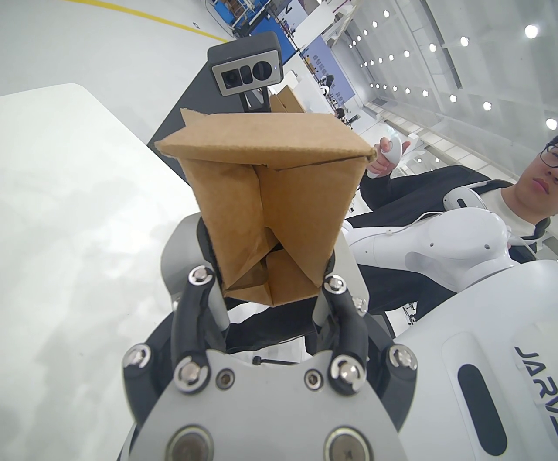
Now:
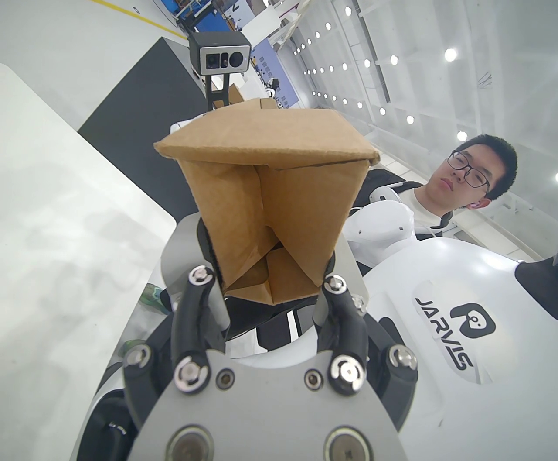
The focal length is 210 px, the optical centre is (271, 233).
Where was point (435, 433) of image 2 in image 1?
out of view
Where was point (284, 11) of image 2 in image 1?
[337, 5]
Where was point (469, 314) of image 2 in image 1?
out of view
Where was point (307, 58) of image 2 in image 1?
[364, 50]
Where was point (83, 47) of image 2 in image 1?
[151, 66]
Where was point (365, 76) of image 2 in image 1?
[430, 62]
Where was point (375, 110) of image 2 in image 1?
[443, 97]
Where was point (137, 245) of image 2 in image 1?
hidden
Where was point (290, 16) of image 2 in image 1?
[345, 9]
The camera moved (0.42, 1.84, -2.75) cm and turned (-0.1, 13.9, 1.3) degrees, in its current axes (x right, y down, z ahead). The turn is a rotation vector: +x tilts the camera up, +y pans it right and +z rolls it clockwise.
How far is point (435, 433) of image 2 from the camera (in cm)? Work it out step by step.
In image 1: out of view, so can't triangulate
Estimated depth ≈ 15.7 cm
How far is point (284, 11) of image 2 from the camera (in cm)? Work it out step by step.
In image 1: (337, 5)
Lens distortion: too large to triangulate
Estimated depth ≈ 531.5 cm
